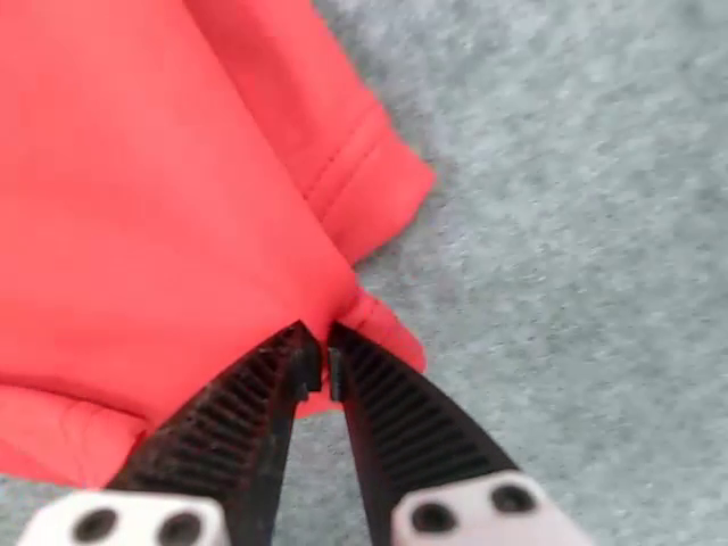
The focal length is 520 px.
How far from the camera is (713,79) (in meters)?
0.140

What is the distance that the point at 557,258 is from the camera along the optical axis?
161 millimetres

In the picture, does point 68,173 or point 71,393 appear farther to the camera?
point 71,393

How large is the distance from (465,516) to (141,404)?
0.124 metres

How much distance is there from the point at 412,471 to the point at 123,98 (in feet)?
0.335

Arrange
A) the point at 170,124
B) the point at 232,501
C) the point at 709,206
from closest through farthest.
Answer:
the point at 232,501, the point at 170,124, the point at 709,206

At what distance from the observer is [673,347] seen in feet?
0.592

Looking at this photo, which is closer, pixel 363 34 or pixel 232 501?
pixel 232 501

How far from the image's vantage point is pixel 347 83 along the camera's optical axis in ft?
0.422

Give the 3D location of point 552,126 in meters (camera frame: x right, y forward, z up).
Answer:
(0.054, 0.143, 0.039)

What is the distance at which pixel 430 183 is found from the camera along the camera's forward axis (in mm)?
144

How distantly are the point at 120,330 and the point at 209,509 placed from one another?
9.4 centimetres

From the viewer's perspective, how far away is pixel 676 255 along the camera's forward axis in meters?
0.164

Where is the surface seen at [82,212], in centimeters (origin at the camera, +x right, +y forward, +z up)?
(-7.3, 13.7, 1.4)

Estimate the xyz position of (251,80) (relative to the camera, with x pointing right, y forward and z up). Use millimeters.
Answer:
(-26, 126, 45)

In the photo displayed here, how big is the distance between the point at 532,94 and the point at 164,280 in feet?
0.371

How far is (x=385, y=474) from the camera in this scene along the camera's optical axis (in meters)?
0.086

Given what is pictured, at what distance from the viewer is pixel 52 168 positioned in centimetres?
13.2

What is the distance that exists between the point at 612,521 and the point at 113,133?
0.772ft

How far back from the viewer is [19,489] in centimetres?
18.6

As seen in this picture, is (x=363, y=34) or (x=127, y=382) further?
(x=127, y=382)

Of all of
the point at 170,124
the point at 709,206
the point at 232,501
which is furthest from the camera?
the point at 709,206
